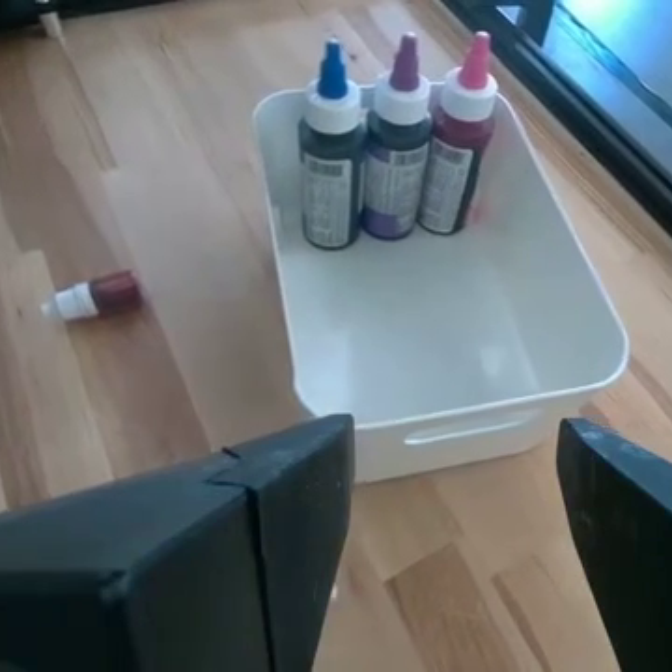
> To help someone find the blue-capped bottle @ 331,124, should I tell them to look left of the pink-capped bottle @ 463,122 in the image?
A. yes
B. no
A
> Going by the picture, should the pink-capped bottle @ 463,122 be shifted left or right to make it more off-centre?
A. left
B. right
B
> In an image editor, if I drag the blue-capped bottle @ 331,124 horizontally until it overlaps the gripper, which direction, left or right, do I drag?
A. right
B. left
A
